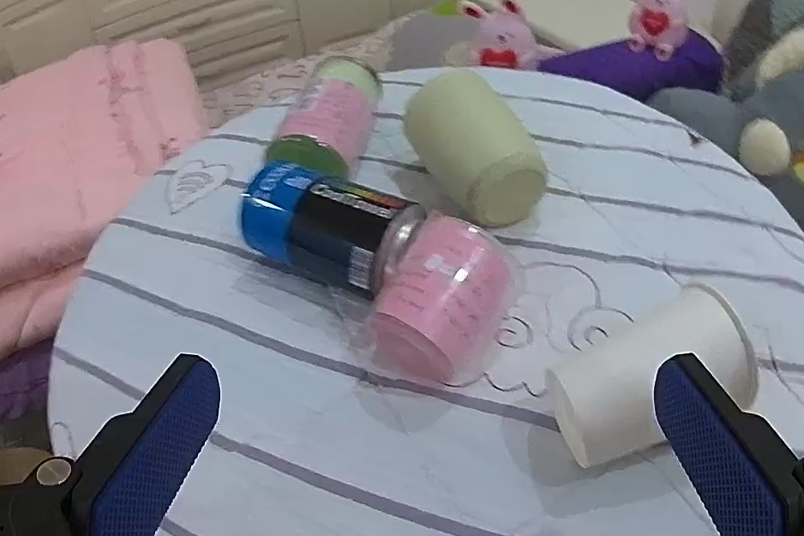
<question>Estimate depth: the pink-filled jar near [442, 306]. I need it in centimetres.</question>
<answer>That's 25.3 centimetres.</answer>
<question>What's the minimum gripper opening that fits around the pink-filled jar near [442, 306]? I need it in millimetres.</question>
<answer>64 millimetres, roughly.</answer>
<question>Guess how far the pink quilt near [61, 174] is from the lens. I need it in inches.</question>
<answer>Its depth is about 30.6 inches.</answer>
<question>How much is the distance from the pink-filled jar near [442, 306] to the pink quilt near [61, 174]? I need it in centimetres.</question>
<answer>The distance is about 85.9 centimetres.</answer>
